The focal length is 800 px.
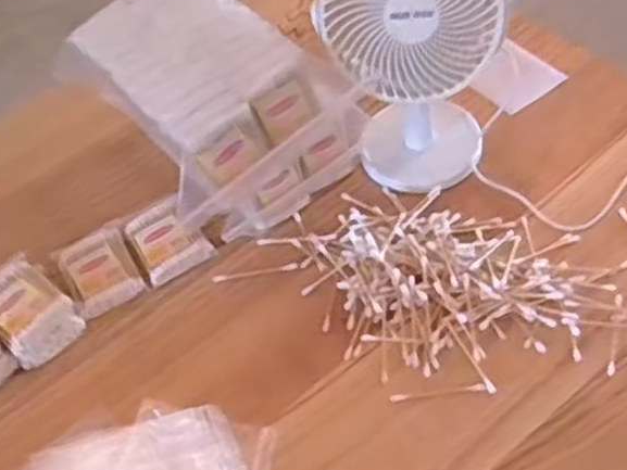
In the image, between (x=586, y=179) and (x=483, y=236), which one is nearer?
(x=483, y=236)

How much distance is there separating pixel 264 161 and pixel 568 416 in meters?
0.308

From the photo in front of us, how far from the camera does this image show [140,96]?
642mm

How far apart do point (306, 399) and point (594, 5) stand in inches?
63.74

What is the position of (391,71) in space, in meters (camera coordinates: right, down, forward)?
(0.064, -0.132, 0.646)

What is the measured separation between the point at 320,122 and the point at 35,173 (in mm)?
323

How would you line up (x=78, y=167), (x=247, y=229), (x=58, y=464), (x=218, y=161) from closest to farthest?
(x=58, y=464) → (x=218, y=161) → (x=247, y=229) → (x=78, y=167)

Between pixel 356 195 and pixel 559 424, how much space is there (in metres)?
0.279

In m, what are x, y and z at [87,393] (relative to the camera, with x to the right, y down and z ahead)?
(-0.179, 0.127, 0.652)

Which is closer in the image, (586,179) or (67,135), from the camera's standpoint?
(586,179)

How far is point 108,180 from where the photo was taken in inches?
31.41

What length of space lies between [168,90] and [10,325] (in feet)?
0.746

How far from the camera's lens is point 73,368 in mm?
667

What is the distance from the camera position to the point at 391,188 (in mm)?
731

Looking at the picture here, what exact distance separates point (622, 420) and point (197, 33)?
1.496ft

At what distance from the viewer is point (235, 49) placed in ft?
2.145

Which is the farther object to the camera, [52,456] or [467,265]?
[467,265]

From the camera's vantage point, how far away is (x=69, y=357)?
67.2 centimetres

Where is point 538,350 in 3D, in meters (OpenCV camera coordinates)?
(0.175, 0.090, 0.605)

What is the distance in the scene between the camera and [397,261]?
650 millimetres

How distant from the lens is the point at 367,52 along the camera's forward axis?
2.102 ft

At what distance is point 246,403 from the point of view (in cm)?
62.4

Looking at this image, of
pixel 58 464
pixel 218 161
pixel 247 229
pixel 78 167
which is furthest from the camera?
pixel 78 167
